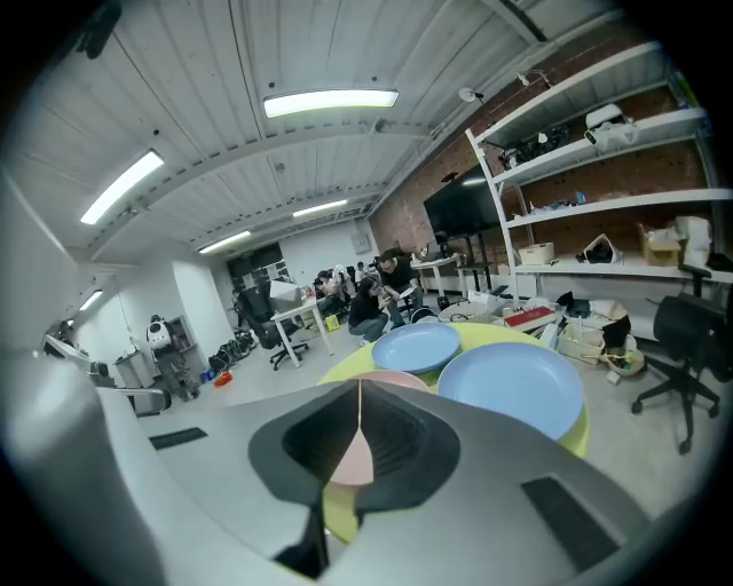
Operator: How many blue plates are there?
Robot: Two
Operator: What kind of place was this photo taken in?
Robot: It's a busy indoor workshop or lab with shelves, desks and people working in the background.
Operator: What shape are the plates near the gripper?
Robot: Round
Operator: depth from camera for the blue plate located at (511, 386)
(in meters) Format: JSON
Robot: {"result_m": 0.24}
Operator: How far is the surface at (360, 351) to the blue plate located at (511, 386)? (in meters) Format: JSON
Robot: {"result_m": 0.43}
